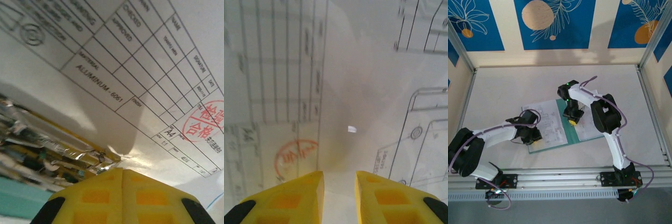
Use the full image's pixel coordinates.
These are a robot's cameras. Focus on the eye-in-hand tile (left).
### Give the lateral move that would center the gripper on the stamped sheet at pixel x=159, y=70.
Right 1.3cm

